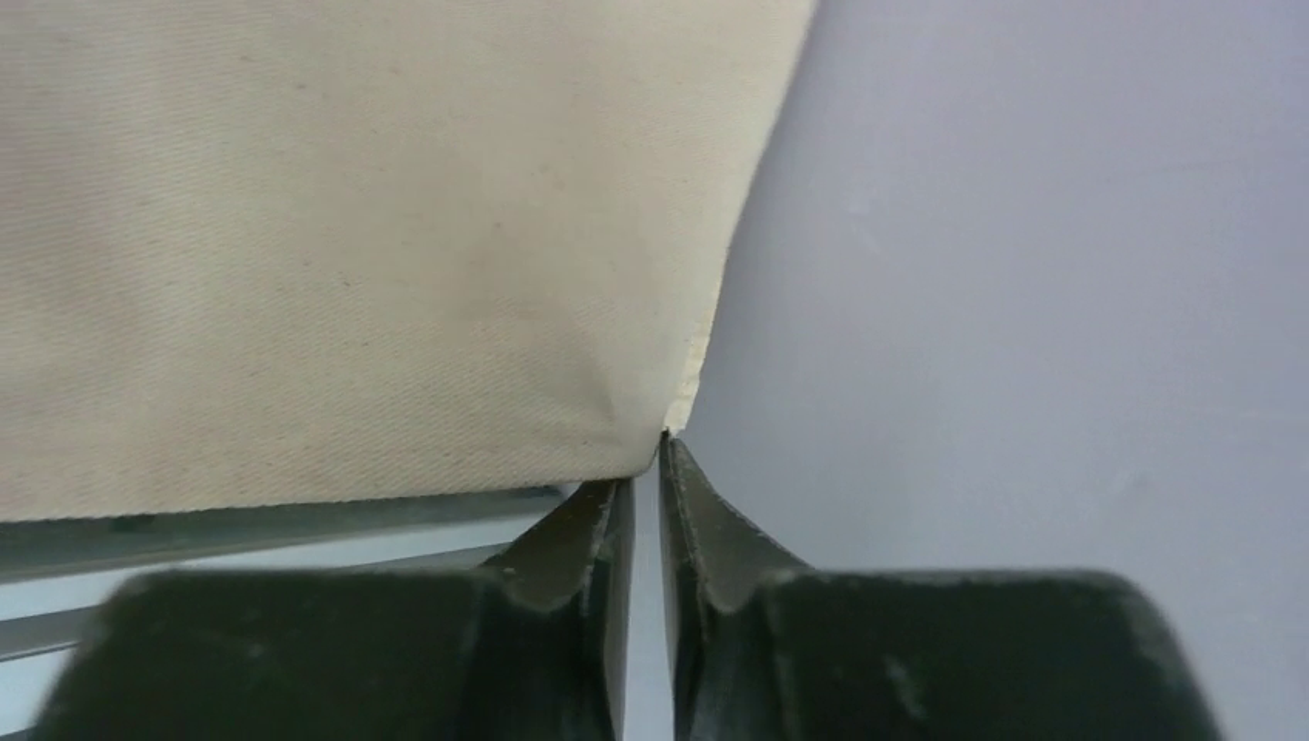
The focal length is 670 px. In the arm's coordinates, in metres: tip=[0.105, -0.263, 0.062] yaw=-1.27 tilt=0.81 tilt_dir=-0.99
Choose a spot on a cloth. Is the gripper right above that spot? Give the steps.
Cloth: pixel (369, 212)
Where the gripper would land: (589, 408)
Gap right in the image ≈ -0.026 m
Gap up in the image ≈ 0.050 m
Image right, in the arm's axes = (cos(yaw), sin(yaw)) = (cos(-1.27), sin(-1.27)) = (0.296, -0.955)
Image up, in the arm's axes = (-sin(yaw), cos(yaw)) = (0.955, 0.296)
Move = gap right × image right + gap up × image up = -0.026 × (0.296, -0.955) + 0.050 × (0.955, 0.296) = (0.040, 0.040) m
New position = tip + move = (0.105, -0.263) + (0.040, 0.040) = (0.145, -0.223) m
Distance to move = √(0.040² + 0.040²) = 0.057 m
Lined up (within 0.02 m)? 0.057 ≥ 0.02, so no
